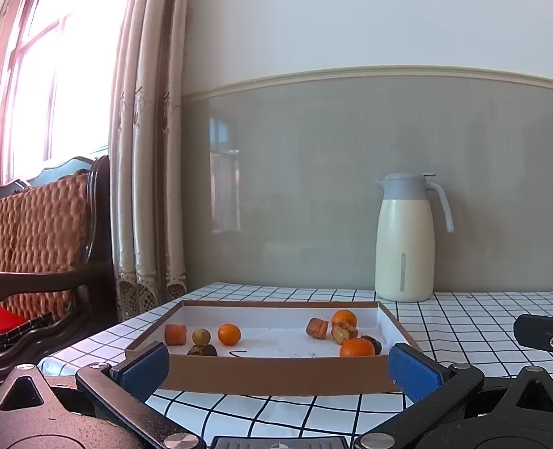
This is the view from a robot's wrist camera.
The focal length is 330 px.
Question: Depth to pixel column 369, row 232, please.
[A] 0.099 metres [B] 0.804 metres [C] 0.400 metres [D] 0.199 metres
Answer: B

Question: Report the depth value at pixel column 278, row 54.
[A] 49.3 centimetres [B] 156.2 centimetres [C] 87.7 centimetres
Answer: C

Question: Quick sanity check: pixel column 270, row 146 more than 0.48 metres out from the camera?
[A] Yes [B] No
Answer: A

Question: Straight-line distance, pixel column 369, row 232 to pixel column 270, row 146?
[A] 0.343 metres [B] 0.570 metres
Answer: A

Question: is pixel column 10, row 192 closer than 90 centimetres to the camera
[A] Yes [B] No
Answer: B

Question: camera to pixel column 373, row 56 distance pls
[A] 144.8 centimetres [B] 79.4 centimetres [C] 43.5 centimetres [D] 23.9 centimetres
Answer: B

